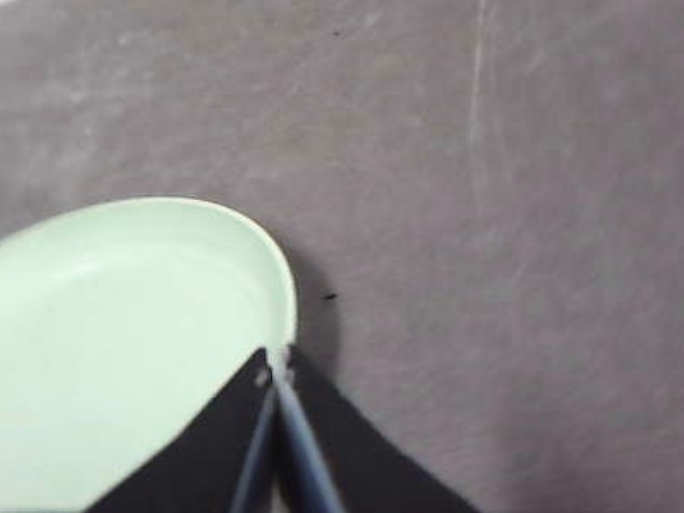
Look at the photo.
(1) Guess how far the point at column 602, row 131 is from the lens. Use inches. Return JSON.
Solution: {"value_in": 13.6}
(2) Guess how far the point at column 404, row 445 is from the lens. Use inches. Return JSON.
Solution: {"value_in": 9.9}
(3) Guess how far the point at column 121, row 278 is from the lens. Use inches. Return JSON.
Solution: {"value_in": 13.5}
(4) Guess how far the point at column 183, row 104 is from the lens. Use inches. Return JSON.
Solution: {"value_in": 18.9}
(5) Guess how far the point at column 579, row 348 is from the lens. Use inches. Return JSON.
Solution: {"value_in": 10.3}
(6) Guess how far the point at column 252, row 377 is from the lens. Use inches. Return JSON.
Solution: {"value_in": 4.5}
